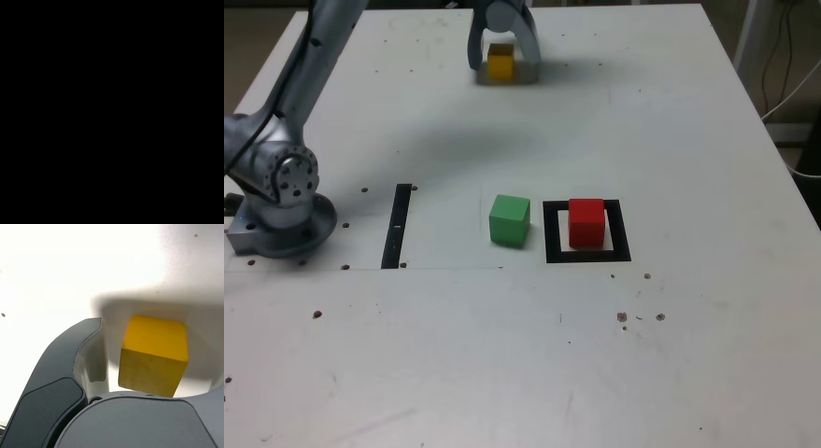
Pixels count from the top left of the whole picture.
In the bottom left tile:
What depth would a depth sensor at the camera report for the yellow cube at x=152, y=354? 111 mm.
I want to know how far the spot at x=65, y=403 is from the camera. 65 mm.
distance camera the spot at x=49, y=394 69 mm.
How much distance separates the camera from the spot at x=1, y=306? 178 mm.
